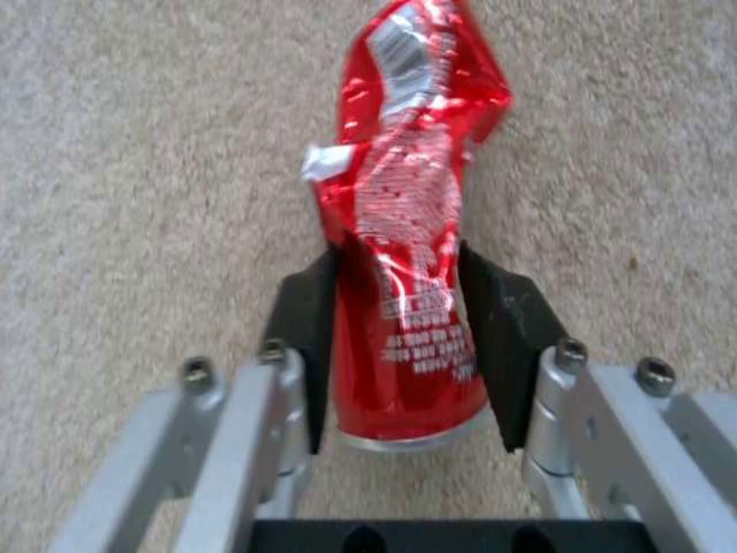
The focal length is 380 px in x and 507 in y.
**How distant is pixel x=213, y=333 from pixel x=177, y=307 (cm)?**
1.9 centimeters

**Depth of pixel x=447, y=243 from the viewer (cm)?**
11.9 centimeters

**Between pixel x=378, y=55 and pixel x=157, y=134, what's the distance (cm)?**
11.7 centimeters

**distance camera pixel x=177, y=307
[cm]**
16.4 centimeters

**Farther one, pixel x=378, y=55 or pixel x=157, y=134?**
pixel x=157, y=134

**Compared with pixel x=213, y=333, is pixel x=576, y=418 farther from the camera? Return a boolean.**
false

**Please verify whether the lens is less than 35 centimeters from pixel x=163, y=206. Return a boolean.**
true

